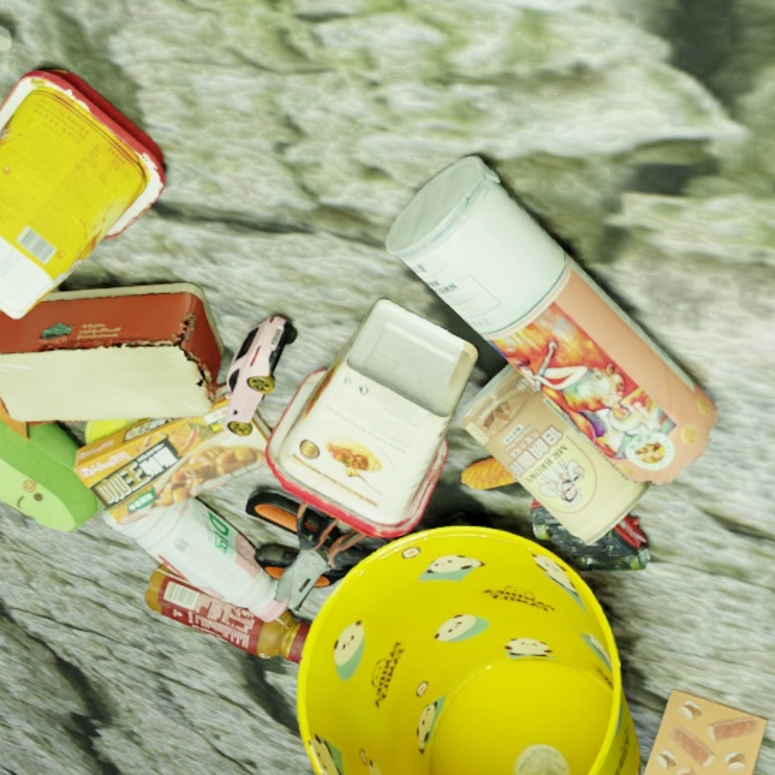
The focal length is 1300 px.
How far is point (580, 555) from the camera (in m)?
0.88
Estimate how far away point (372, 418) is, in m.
0.81
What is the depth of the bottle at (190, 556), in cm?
121.0
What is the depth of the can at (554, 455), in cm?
82.5
